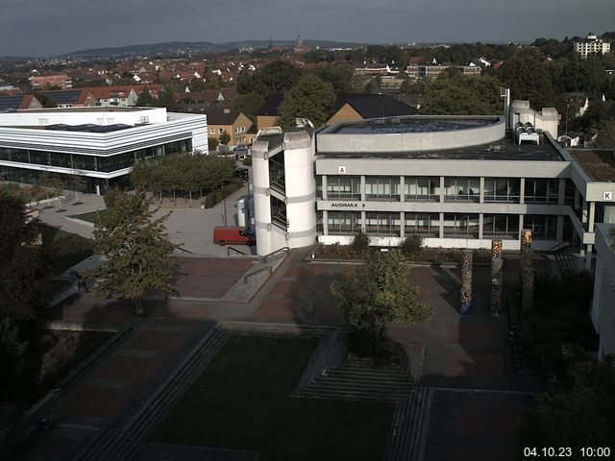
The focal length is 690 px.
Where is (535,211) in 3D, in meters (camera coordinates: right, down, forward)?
(12.68, -1.04, 38.47)

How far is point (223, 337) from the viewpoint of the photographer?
2928 cm

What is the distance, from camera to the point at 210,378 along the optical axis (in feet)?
84.4

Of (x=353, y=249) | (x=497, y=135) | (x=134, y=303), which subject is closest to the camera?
(x=134, y=303)

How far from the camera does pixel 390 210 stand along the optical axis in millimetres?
40594

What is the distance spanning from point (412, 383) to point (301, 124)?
25968mm

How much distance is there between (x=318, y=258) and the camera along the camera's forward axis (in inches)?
1533

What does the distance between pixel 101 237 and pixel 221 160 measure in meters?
32.0

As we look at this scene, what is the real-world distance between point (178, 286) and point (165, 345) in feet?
25.5

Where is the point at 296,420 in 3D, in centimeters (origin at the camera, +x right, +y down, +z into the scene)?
(-36, 621, 2266)

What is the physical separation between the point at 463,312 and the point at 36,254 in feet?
60.3

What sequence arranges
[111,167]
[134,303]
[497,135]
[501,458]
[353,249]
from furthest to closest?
[111,167]
[497,135]
[353,249]
[134,303]
[501,458]

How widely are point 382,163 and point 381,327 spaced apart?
617 inches

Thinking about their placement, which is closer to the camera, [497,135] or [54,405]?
[54,405]

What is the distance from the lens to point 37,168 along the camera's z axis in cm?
6962

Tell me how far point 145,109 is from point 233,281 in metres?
44.9

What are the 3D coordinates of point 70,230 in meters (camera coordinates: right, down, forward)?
(-17.86, -0.04, 52.22)

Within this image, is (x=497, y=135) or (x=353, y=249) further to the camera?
(x=497, y=135)

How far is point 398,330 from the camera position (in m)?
29.0

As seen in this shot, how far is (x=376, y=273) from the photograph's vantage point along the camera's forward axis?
25.5m

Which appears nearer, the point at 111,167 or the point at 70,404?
the point at 70,404

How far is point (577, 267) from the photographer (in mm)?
34469

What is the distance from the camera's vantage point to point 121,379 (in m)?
25.7
